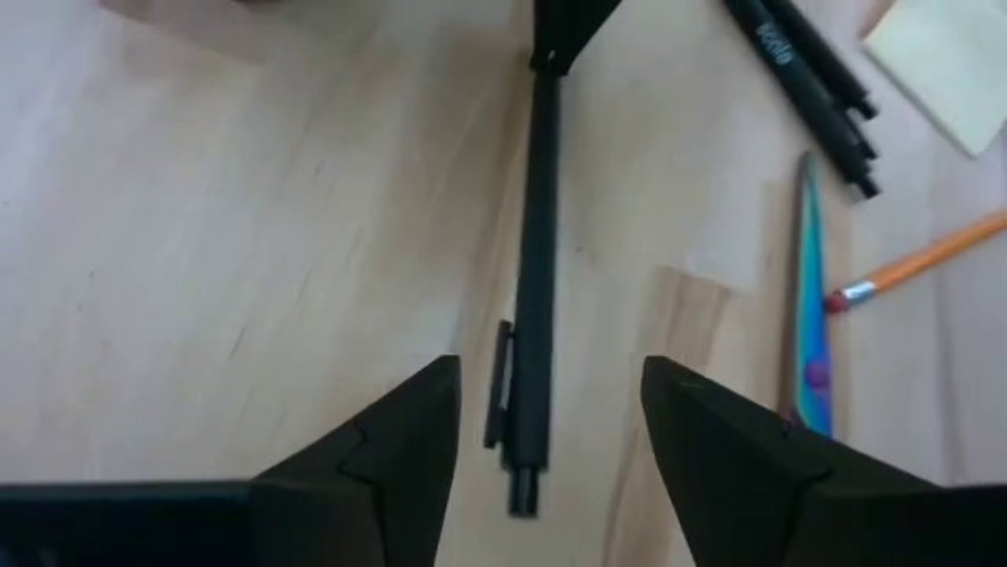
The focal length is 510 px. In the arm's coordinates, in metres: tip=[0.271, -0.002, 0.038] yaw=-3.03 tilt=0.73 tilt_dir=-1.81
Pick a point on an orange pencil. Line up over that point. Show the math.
Orange pencil: pixel (918, 262)
Spot straight below the gripper: (503, 398)
Error right in the image: about 0.175 m
Error up in the image: about 0.059 m
Image right, in the arm's axes = (cos(yaw), sin(yaw)) = (cos(-3.03), sin(-3.03)) = (-0.994, -0.111)
Image up, in the arm's axes = (-sin(yaw), cos(yaw)) = (0.111, -0.994)
Move = error right * image right + error up * image up = 0.175 * (-0.994, -0.111) + 0.059 * (0.111, -0.994) = (-0.167, -0.078) m
Target = tip + move = (0.271, -0.002) + (-0.167, -0.078) = (0.104, -0.080) m
Length of the move = sqrt((-0.167)^2 + (-0.078)^2) = 0.184 m
Lined up before the move (within 0.02 m)? 0.184 >= 0.02, so no
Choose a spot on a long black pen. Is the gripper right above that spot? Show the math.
Long black pen: pixel (809, 96)
Spot straight below the gripper: (503, 398)
Error right in the image: about 0.125 m
Error up in the image: about 0.123 m
Image right, in the arm's axes = (cos(yaw), sin(yaw)) = (cos(-3.03), sin(-3.03)) = (-0.994, -0.111)
Image up, in the arm's axes = (-sin(yaw), cos(yaw)) = (0.111, -0.994)
Move = error right * image right + error up * image up = 0.125 * (-0.994, -0.111) + 0.123 * (0.111, -0.994) = (-0.111, -0.136) m
Target = tip + move = (0.271, -0.002) + (-0.111, -0.136) = (0.160, -0.138) m
Length of the move = sqrt((-0.111)^2 + (-0.136)^2) = 0.176 m
Lined up (within 0.02 m)? 0.176 >= 0.02, so no
